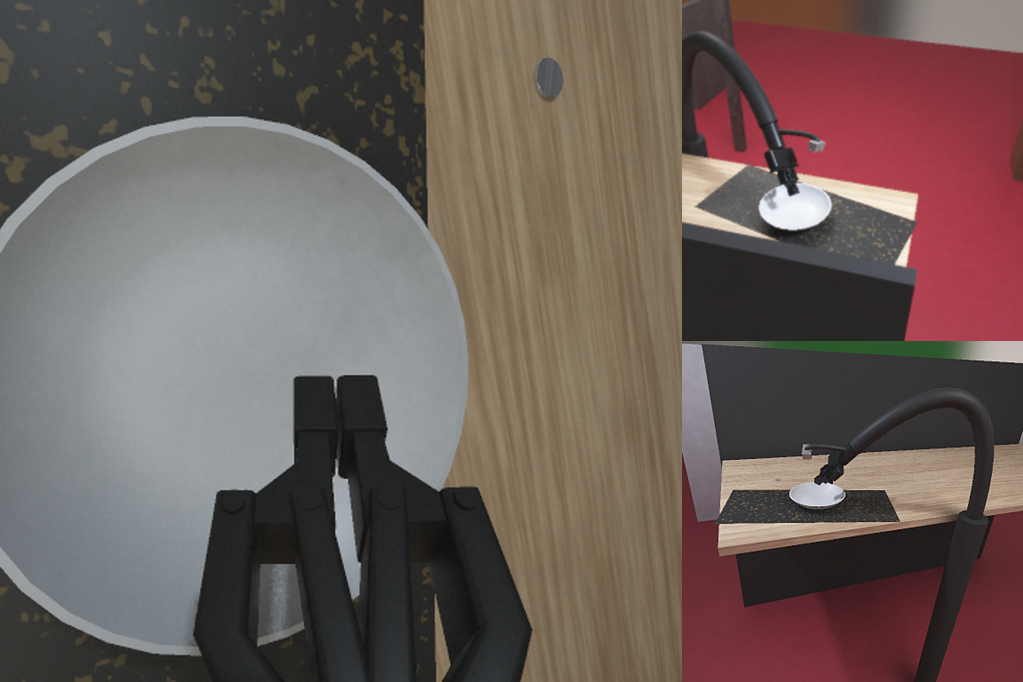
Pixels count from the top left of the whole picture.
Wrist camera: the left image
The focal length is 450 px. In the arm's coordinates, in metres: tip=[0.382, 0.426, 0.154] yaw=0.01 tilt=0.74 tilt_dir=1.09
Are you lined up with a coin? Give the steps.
Coin: at (547, 78)
Going straight down, the gripper lands at: (254, 371)
Offset right in the picture ≈ 0.172 m
Offset up in the picture ≈ 0.149 m
Picture right, in the arm's axes = (cos(yaw), sin(yaw)) = (cos(0.01), sin(0.01)) = (1.000, 0.010)
Picture up, in the arm's axes = (-sin(yaw), cos(yaw)) = (-0.010, 1.000)
Move = offset right × picture right + offset up × picture up = 0.172 × (1.000, 0.010) + 0.149 × (-0.010, 1.000) = (0.171, 0.151) m
Goal = tip + move = (0.382, 0.426) + (0.171, 0.151) = (0.553, 0.577) m
Distance to move = √(0.171² + 0.151²) = 0.228 m
Lined up (within 0.02 m)? 0.228 ≥ 0.02, so no
